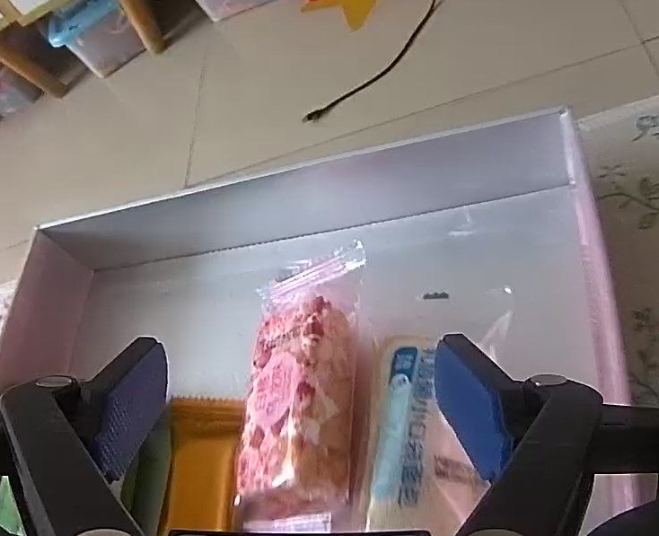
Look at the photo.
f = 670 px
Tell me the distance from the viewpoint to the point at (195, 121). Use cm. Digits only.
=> 92.4
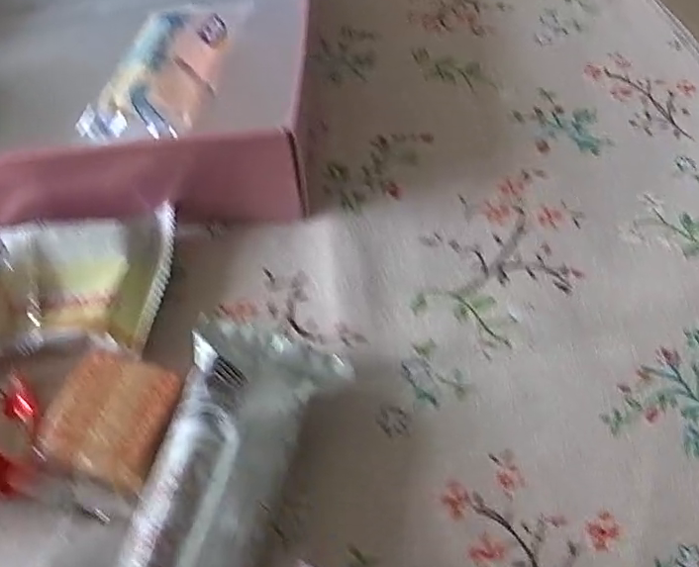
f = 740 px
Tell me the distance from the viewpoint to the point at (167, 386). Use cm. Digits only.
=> 21.5
